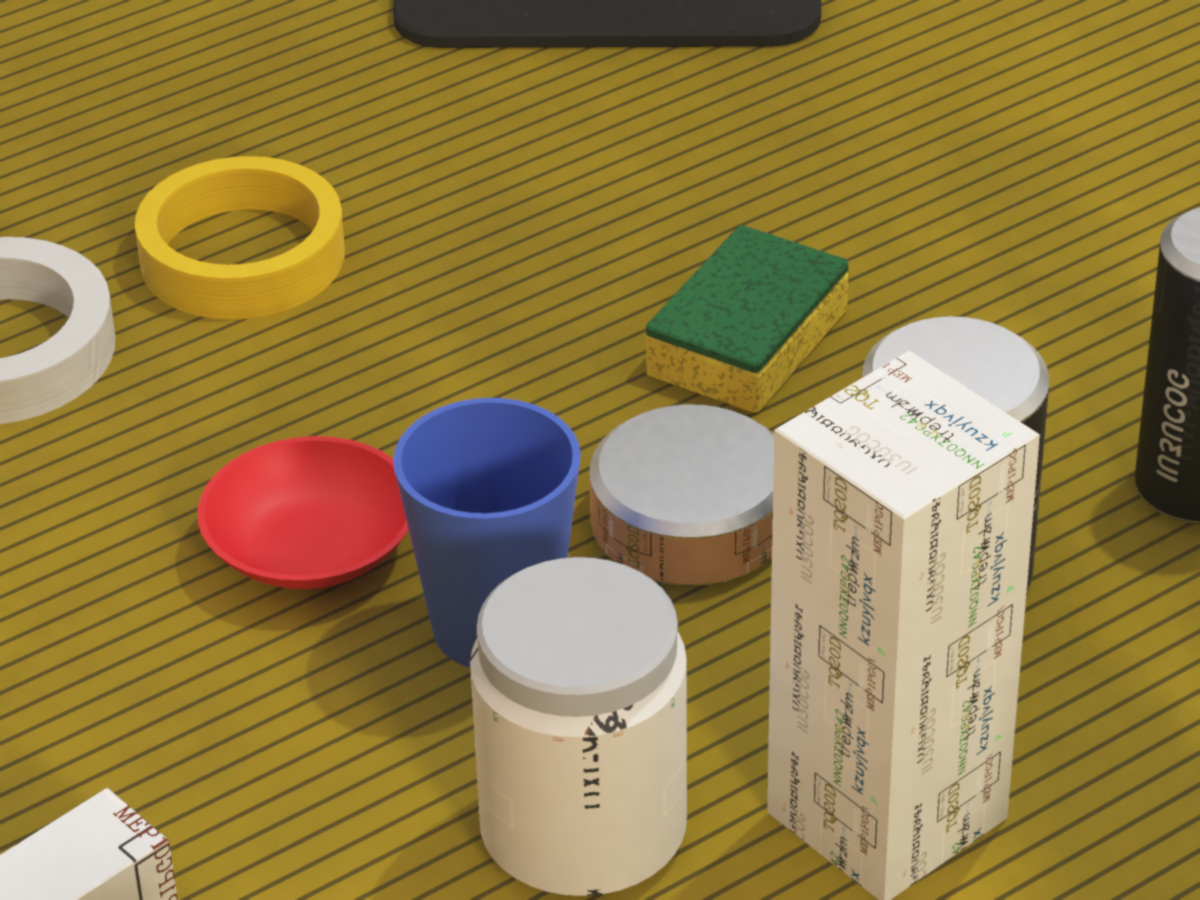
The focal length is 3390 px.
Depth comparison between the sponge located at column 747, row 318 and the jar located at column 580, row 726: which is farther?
sponge
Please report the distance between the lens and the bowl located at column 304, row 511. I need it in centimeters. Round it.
145
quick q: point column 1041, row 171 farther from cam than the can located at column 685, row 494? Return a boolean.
true
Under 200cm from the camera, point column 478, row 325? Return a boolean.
true
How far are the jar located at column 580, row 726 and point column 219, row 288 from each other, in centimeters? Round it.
41
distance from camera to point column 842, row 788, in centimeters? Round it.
126
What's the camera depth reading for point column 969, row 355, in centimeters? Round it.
135
